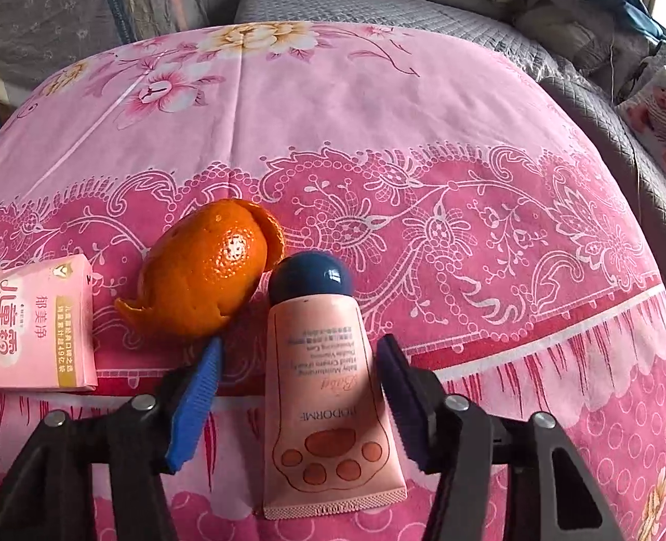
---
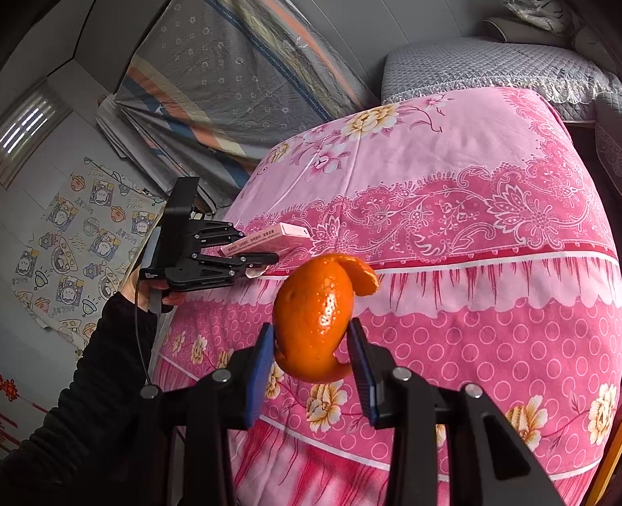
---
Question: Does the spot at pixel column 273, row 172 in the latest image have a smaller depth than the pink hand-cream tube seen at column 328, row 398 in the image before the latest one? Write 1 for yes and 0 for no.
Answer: 0

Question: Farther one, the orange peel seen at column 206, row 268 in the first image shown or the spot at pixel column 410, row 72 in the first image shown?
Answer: the spot at pixel column 410, row 72 in the first image shown

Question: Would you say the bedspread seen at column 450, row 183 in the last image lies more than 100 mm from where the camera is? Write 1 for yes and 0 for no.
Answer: 1

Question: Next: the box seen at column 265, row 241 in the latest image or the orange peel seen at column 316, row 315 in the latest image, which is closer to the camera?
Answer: the orange peel

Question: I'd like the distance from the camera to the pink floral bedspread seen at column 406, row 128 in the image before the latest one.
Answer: 196 mm

